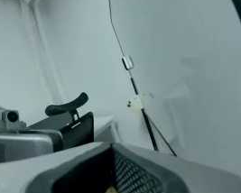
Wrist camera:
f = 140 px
Check which of the point at <73, 137> and the point at <91, 53> is farther from the camera. -> point at <91, 53>
Estimate depth: the point at <31, 86>. (in m) Just the number. -> 1.69
depth of the point at <38, 117>
(in m) Just the number. -> 1.71
Can you tell how far the point at <109, 35> is from the camera (m)? Just the number. -> 1.53
the depth at the point at <8, 16> (m)? Just the number. -> 1.43
What's the range from the camera to the point at <101, 91> (m)? Just the number. -> 1.83
